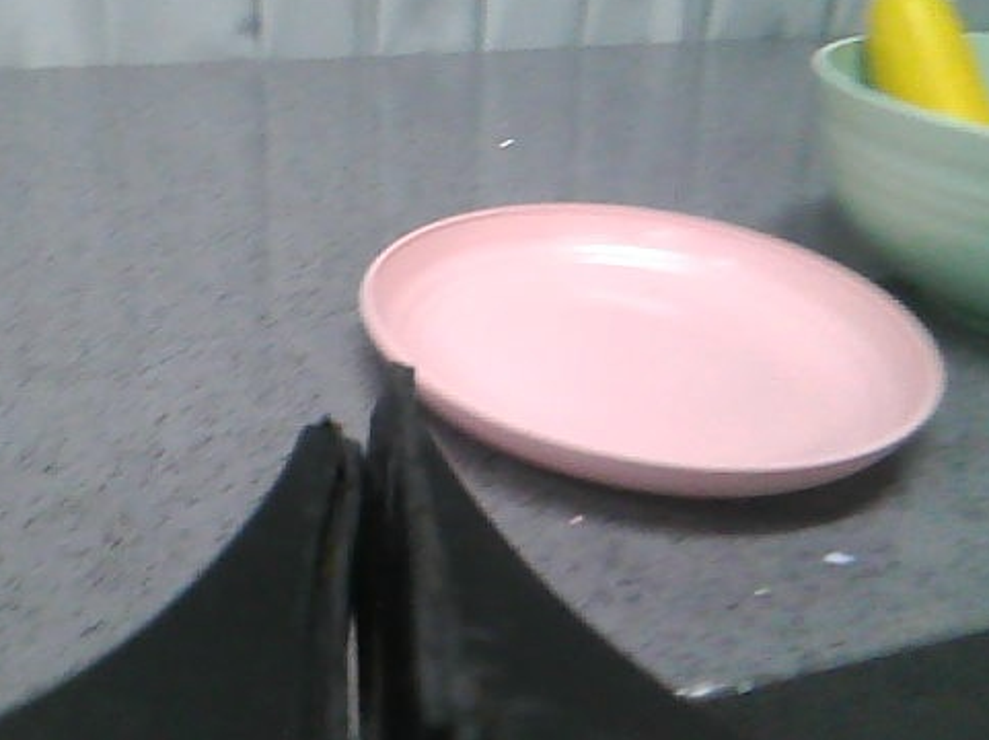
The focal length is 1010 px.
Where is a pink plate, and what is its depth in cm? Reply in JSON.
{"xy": [611, 344], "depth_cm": 37.6}
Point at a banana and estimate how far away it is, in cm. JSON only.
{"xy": [922, 62], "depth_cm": 43.4}
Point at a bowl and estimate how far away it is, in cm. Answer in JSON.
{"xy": [936, 190], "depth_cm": 36.0}
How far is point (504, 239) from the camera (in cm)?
43.5
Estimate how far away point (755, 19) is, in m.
0.93
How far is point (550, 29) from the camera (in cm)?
86.6
